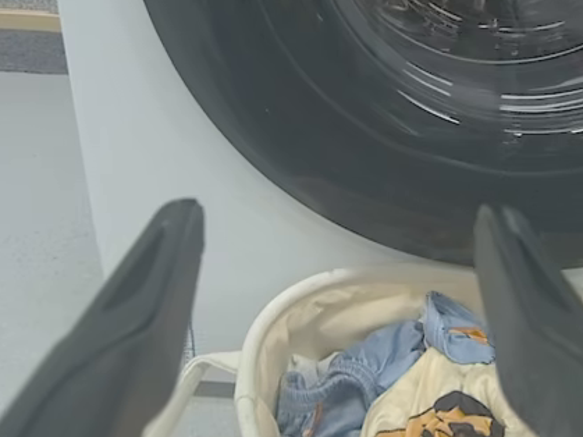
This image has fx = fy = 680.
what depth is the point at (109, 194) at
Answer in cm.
52.5
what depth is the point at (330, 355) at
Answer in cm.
54.1
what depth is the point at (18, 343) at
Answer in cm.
74.2
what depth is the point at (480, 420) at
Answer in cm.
41.0
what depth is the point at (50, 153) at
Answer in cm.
102.6
